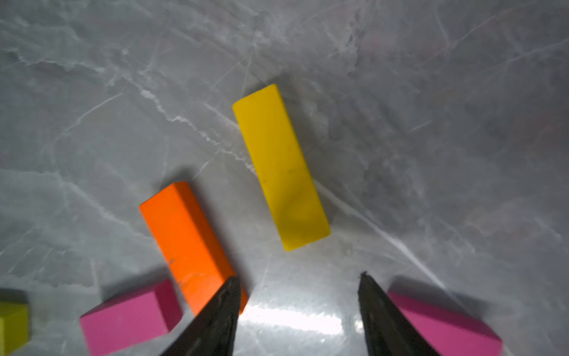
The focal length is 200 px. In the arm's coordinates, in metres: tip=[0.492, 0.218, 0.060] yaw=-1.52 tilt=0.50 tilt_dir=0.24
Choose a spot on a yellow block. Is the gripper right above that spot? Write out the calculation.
Yellow block: at (280, 166)
Where the gripper would land: (298, 255)
Error right in the picture ≈ -0.010 m
Error up in the picture ≈ 0.056 m
Picture right, in the arm's axes = (cos(yaw), sin(yaw)) = (cos(-1.52), sin(-1.52)) = (0.051, -0.999)
Picture up, in the arm's axes = (-sin(yaw), cos(yaw)) = (0.999, 0.051)
Move = error right × picture right + error up × picture up = -0.010 × (0.051, -0.999) + 0.056 × (0.999, 0.051) = (0.055, 0.013) m
Target = tip + move = (0.492, 0.218) + (0.055, 0.013) = (0.547, 0.231) m
Distance to move = √(0.055² + 0.013²) = 0.057 m
Lined up (within 0.02 m)? 0.057 ≥ 0.02, so no
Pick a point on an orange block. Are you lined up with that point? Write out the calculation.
Orange block: at (188, 244)
Where the gripper would land: (298, 255)
Error right in the picture ≈ -0.072 m
Error up in the picture ≈ 0.010 m
Picture right, in the arm's axes = (cos(yaw), sin(yaw)) = (cos(-1.52), sin(-1.52)) = (0.051, -0.999)
Picture up, in the arm's axes = (-sin(yaw), cos(yaw)) = (0.999, 0.051)
Move = error right × picture right + error up × picture up = -0.072 × (0.051, -0.999) + 0.010 × (0.999, 0.051) = (0.006, 0.072) m
Target = tip + move = (0.492, 0.218) + (0.006, 0.072) = (0.498, 0.290) m
Distance to move = √(0.006² + 0.072²) = 0.072 m
Lined up (within 0.02 m)? 0.072 ≥ 0.02, so no
